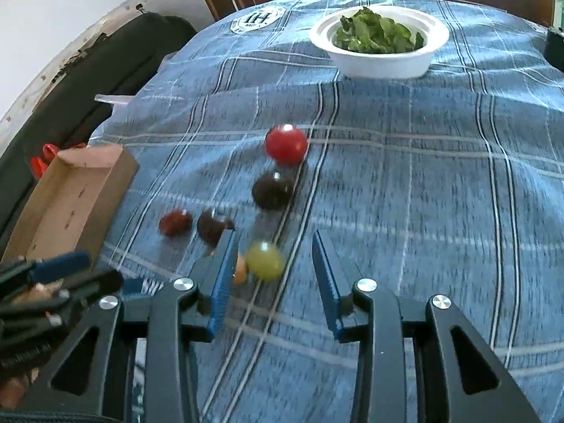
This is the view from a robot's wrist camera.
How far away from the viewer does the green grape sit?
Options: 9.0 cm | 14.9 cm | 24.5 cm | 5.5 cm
14.9 cm
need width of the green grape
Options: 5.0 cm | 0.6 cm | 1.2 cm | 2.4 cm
2.4 cm
